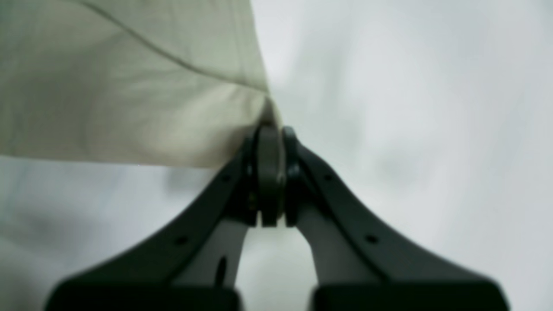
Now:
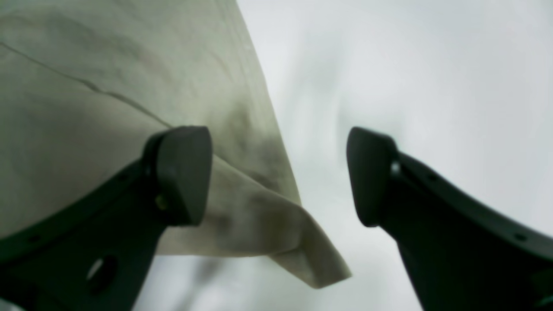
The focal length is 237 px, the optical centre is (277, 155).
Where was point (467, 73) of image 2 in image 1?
[439, 47]
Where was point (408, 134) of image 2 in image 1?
[369, 110]
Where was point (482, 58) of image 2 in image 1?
[457, 33]
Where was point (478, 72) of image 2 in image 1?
[450, 47]
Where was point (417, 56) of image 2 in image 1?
[388, 24]
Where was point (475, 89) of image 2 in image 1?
[445, 66]
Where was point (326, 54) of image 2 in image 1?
[287, 13]
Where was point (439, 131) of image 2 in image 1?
[403, 108]
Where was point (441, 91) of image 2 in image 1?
[410, 65]
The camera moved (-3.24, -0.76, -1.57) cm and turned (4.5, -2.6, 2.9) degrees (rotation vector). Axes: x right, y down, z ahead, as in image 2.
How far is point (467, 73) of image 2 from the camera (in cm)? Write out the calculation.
Same point in image 1: (439, 47)
Lens distortion: small
With the camera's turn undone = (439, 47) rotated by (-4.5, 2.6, -2.9) degrees = (444, 58)
Parallax in x = 444 − 467 = -23 px
Pixels from centre = 444 − 277 = 167 px
Depth = (focal length × move right − pixels from centre × move ahead) / parallax = (237 × (-3.24) − 167 × (-1.57)) / (-23) = (-767.88 − (-262.19)) / (-23) = -505.69 / (-23) = 22.0 cm
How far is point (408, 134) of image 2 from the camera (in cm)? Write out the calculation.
Same point in image 1: (369, 110)
Lens distortion: small
With the camera's turn undone = (369, 110) rotated by (-4.5, 2.6, -2.9) degrees = (378, 124)
Parallax in x = 378 − 408 = -30 px
Pixels from centre = 378 − 277 = 101 px
Depth = (focal length × move right − pixels from centre × move ahead) / parallax = (237 × (-3.24) − 101 × (-1.57)) / (-30) = (-767.88 − (-158.57)) / (-30) = -609.31 / (-30) = 20.3 cm
